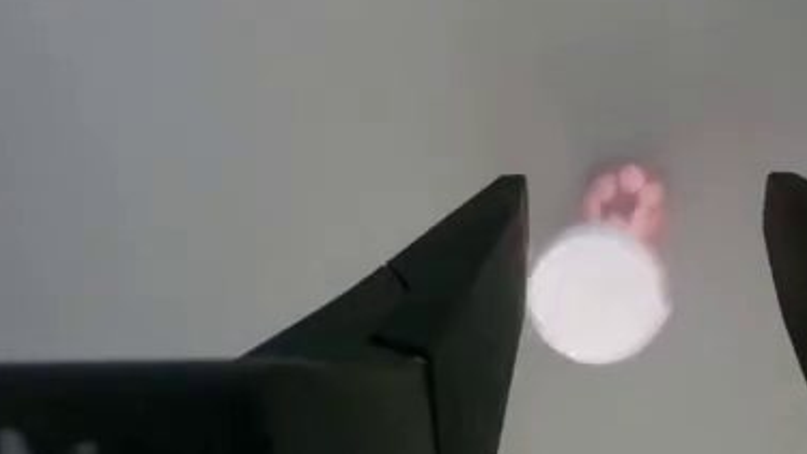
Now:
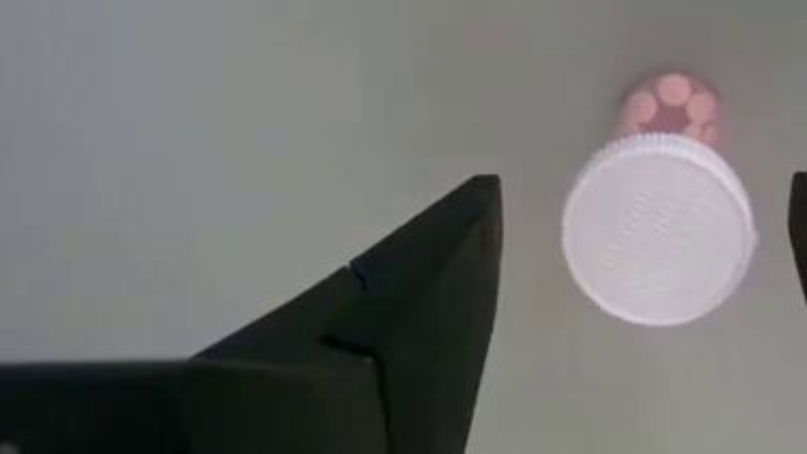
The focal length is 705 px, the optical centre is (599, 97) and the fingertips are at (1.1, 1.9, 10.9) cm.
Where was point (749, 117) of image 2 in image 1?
[688, 202]
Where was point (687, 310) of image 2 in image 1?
[619, 352]
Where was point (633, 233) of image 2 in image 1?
[584, 295]
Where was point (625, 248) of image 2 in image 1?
[577, 302]
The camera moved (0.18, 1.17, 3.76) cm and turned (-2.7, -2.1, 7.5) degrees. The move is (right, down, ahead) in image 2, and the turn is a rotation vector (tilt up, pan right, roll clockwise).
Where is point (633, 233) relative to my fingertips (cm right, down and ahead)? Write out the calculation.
Same point in image 1: (584, 295)
Lens distortion: small
Without the rotation = (584, 295) rotated by (2.7, 2.1, -7.5) degrees = (633, 258)
Disparity in y = 258 - 233 = 25 px
Pixels from centre = 258 - 97 = 161 px
Depth = (focal length × move down - pixels from centre × move ahead) / disparity = (705 × 1.17 - 161 × 3.76) / 25 = (824.85 - 605.36) / 25 = 219.49 / 25 = 8.8 cm
Right of the camera = (x - centre x) × depth / focal length = (633 - 599) × 8.8 / 705 = 0.4 cm
Down from the camera = (y - centre y) × depth / focal length = (233 - 97) × 8.8 / 705 = 1.7 cm
From the fingertips = (right, down, depth) - fingertips = (0.4, 1.7, 8.8) - (1.1, 1.9, 10.9) = (-0.7, -0.2, -2.1) cm
Is that point where the fingertips would close? yes
